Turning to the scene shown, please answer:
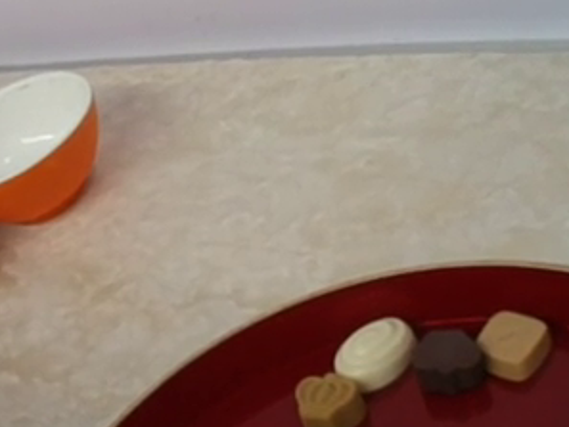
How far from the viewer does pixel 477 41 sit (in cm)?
61.1

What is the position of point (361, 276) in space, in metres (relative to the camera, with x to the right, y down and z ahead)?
(0.033, 0.027, 0.418)

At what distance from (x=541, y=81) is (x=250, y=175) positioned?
16.9 cm

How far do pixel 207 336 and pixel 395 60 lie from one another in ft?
0.742

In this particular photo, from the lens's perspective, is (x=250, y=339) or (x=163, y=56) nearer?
(x=250, y=339)

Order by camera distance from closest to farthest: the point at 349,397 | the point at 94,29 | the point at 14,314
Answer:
the point at 349,397, the point at 14,314, the point at 94,29

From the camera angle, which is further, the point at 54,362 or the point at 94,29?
the point at 94,29

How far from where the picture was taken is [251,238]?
0.510 metres

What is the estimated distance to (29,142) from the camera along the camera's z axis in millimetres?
615

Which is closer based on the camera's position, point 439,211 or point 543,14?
point 439,211

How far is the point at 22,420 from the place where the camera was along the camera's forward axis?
0.459 meters

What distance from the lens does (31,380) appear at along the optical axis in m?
0.479

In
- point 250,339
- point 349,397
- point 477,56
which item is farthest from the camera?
point 477,56

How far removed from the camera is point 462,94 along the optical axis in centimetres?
54.7

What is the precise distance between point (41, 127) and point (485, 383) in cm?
35.2

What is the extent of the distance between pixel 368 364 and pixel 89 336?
16.5 centimetres

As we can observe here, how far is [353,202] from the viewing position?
506mm

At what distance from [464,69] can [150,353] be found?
246mm

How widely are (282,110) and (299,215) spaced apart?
0.107 metres

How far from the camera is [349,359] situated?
0.402m

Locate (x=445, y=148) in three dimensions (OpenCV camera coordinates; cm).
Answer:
(8.4, -3.4, 51.5)

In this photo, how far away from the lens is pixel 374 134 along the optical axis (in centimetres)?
54.4

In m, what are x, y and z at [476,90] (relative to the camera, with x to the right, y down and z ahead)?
(0.107, -0.068, 0.544)
